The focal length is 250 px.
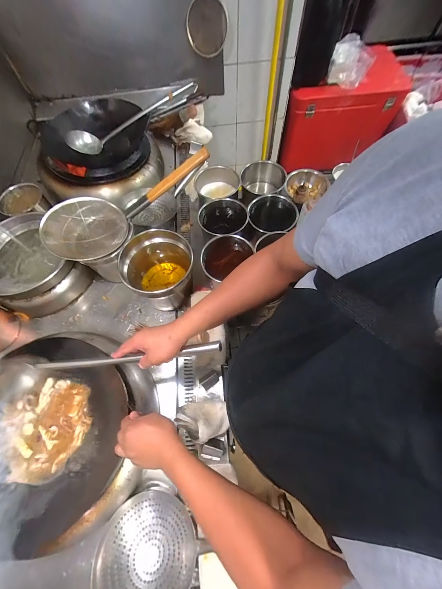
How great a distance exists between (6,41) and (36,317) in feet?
4.362

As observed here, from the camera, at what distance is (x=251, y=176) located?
1.011 m

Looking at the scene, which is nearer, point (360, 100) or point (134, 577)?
point (134, 577)

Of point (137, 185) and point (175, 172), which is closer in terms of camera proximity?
point (175, 172)

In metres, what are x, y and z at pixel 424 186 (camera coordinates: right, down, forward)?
(0.157, -0.083, 0.192)

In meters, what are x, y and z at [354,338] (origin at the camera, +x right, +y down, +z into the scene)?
(0.113, 0.037, 0.210)

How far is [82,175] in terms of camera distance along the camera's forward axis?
104.1 cm

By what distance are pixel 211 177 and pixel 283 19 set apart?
1.881 feet

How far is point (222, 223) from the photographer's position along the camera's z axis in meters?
0.904

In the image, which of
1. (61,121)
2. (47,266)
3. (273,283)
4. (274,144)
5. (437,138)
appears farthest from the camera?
(274,144)

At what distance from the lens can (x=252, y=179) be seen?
3.369 ft

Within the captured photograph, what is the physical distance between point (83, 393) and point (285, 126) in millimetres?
1780

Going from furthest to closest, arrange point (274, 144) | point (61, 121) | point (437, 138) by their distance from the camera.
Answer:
point (274, 144)
point (61, 121)
point (437, 138)

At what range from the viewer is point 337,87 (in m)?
1.375

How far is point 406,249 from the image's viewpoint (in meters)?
0.188

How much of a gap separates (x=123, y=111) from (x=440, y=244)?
4.464 ft

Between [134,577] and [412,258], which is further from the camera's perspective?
[134,577]

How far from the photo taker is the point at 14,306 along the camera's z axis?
865mm

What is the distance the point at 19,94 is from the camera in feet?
4.060

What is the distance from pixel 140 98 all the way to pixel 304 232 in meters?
1.522

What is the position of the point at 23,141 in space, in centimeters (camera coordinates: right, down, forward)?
(-103.9, -80.6, 131.0)

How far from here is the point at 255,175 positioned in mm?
1014

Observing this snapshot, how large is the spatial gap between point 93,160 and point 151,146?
0.891 ft
